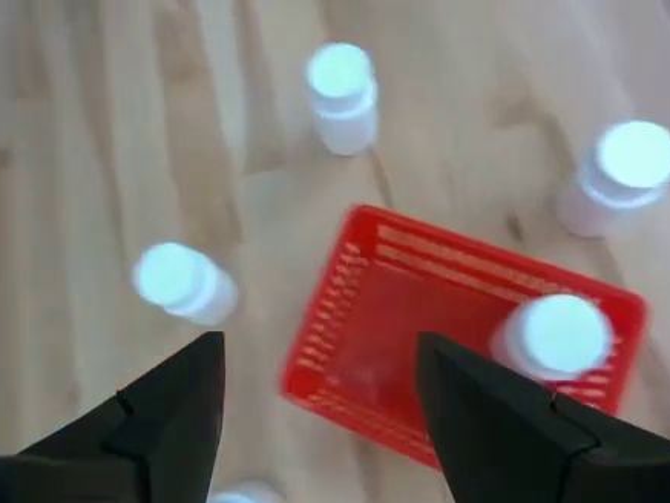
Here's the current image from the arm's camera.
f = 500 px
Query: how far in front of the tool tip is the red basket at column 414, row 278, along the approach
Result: Approx. 0.196 m.
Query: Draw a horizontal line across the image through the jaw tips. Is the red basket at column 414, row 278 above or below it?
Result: In the image, the red basket at column 414, row 278 is above the jaw tips.
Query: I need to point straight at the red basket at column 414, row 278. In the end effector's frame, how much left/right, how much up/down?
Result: You'd move 0.070 m right and 0.057 m down.
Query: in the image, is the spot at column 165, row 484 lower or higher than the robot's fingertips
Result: In the image, the spot at column 165, row 484 appears lower than the robot's fingertips.
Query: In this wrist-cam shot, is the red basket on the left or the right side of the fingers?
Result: Right, as far as I can tell.
